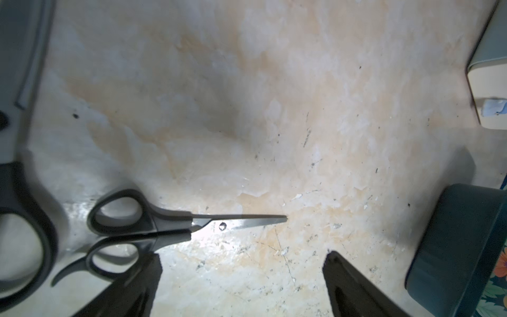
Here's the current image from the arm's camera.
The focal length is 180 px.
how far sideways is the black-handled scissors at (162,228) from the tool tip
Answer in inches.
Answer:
Estimate: 2.3in left.
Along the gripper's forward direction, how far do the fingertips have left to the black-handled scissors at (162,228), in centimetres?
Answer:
About 2.5cm along the axis.
